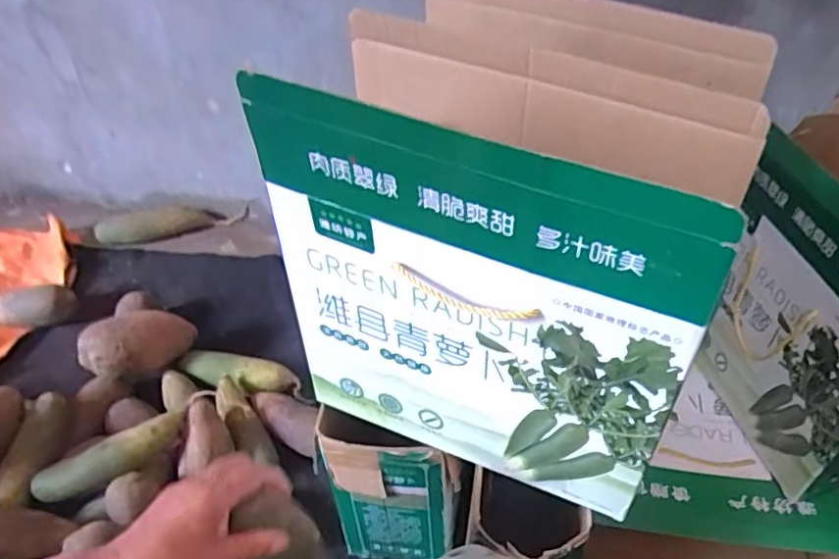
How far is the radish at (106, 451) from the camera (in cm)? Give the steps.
Opposite edges: (34, 498), (183, 422)
Real span ≈ 22.2 cm
Span in the image = √((183 - 34)² + (498 - 422)²) = 167 px
Focal length ≈ 620 px
Depth = focal length · real span / span in the image = 620 · 22.2 / 167 = 82.4 cm
